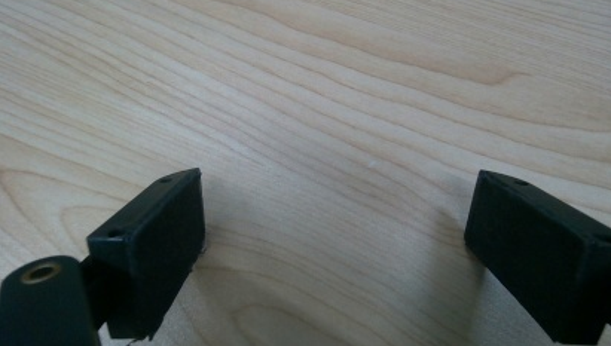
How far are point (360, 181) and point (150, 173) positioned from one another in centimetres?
7.3

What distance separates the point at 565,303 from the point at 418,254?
41 millimetres

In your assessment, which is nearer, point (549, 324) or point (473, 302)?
point (549, 324)

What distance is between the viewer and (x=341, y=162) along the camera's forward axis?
11.4 centimetres

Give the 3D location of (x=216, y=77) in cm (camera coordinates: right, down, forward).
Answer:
(-3.7, -3.9, 13.3)

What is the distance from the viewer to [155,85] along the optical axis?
0.431 feet

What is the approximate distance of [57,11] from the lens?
0.153m

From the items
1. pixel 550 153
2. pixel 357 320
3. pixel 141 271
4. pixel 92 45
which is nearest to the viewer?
pixel 141 271

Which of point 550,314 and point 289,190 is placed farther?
point 289,190

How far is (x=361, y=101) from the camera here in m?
0.127

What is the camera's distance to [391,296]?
0.309 feet

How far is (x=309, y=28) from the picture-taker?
14.6 centimetres

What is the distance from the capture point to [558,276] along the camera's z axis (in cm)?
6.2

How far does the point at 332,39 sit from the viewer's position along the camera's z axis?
143 millimetres

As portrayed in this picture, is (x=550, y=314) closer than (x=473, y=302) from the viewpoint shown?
Yes

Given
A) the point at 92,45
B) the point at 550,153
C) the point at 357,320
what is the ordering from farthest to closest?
1. the point at 92,45
2. the point at 550,153
3. the point at 357,320

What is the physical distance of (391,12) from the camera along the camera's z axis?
0.151 metres

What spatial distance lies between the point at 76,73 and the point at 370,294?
14.5 centimetres

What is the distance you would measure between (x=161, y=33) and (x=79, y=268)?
0.122 metres

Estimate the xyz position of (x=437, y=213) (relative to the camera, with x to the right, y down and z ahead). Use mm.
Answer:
(43, 13, 106)

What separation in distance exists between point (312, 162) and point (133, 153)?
2.58 inches

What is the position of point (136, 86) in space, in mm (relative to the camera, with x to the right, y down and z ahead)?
(-69, -35, 131)
